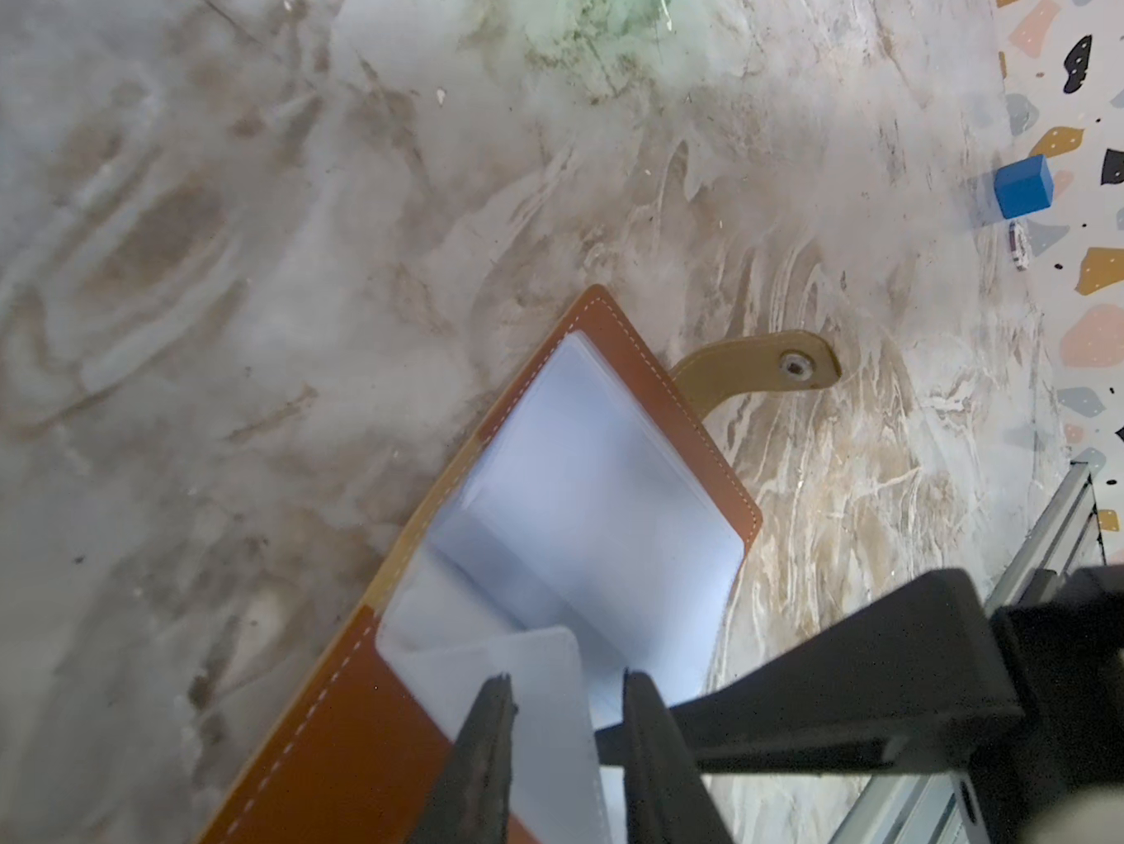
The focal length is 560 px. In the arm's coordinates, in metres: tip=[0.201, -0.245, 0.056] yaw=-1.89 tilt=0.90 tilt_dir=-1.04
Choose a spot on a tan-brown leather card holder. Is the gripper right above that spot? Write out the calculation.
Tan-brown leather card holder: pixel (334, 751)
Going straight down, the gripper lands at: (567, 704)
Gap right in the picture ≈ -0.025 m
Gap up in the picture ≈ -0.014 m
Picture right, in the arm's axes = (cos(yaw), sin(yaw)) = (cos(-1.89), sin(-1.89)) = (-0.314, -0.949)
Picture up, in the arm's axes = (-sin(yaw), cos(yaw)) = (0.949, -0.314)
Move = gap right × picture right + gap up × picture up = -0.025 × (-0.314, -0.949) + (-0.014) × (0.949, -0.314) = (-0.005, 0.028) m
New position = tip + move = (0.201, -0.245) + (-0.005, 0.028) = (0.196, -0.217) m
Distance to move = √((-0.005)² + 0.028²) = 0.028 m
Lined up (within 0.02 m)? 0.028 ≥ 0.02, so no
